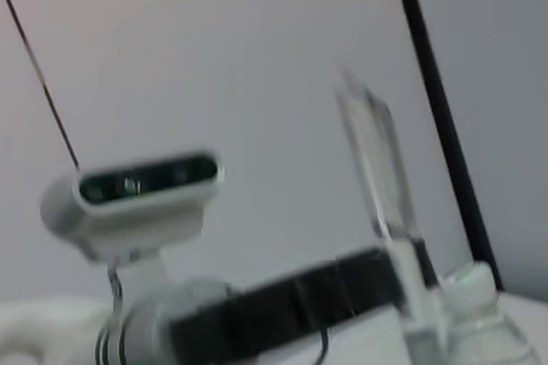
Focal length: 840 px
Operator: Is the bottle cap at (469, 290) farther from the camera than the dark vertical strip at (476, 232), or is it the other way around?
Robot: the dark vertical strip
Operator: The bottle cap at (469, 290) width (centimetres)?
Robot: approximately 2.8 centimetres
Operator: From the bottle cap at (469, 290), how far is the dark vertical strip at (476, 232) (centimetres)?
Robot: approximately 57.4 centimetres
